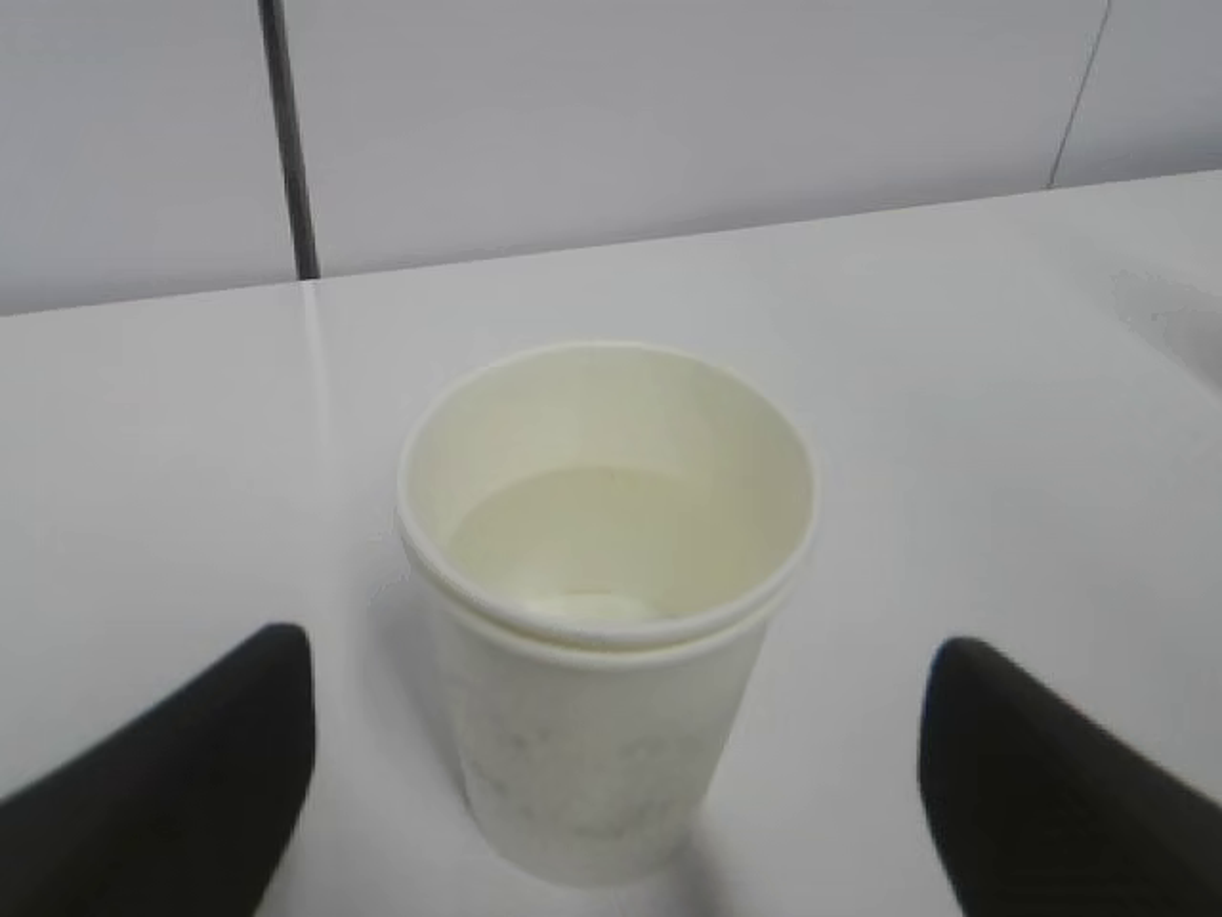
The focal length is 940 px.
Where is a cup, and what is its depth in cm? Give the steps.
Pixel: (608, 501)
Edges: (472, 809), (671, 350)
Size in pixels = √((671 − 472)² + (809 − 350)²) = 500 px
Real size ≈ 9.7 cm
Distance = focal length × real size / size in pixels = 940 × 9.7 / 500 = 18.2 cm
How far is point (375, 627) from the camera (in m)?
0.231
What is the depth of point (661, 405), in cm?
18.7
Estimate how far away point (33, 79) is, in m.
0.311
